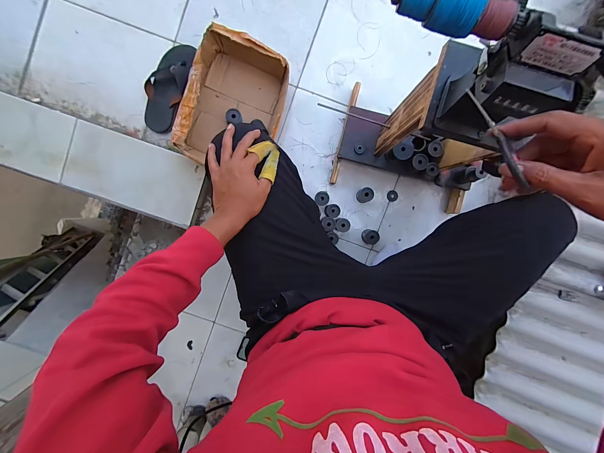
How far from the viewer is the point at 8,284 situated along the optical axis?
1494 mm

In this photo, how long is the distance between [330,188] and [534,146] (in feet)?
1.870

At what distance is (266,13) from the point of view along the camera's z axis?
794 mm

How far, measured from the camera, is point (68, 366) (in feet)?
0.853

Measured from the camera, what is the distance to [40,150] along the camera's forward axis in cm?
77.0

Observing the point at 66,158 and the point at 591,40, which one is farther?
the point at 66,158

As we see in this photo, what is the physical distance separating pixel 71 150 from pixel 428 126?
3.169ft

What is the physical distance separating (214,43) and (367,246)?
738 mm

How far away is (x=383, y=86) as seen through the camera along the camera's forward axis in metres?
0.807

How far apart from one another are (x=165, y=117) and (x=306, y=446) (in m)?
0.885

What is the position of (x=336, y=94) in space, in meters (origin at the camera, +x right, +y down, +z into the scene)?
(0.108, -0.413, 0.802)

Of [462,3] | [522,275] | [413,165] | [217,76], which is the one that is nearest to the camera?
[462,3]

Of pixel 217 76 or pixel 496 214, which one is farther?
pixel 217 76

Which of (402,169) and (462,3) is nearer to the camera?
(462,3)

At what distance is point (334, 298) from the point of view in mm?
447

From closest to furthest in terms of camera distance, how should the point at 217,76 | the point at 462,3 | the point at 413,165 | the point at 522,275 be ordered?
the point at 462,3
the point at 522,275
the point at 413,165
the point at 217,76

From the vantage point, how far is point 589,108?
0.648m

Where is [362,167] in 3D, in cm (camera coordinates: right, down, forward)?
(19.0, -18.7, 81.0)

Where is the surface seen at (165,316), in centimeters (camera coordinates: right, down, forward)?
(-18.3, 12.2, 34.5)

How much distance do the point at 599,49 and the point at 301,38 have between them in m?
0.739

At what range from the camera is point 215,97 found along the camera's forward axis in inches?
30.52

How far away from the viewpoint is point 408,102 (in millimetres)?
548

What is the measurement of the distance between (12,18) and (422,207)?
1.413 m
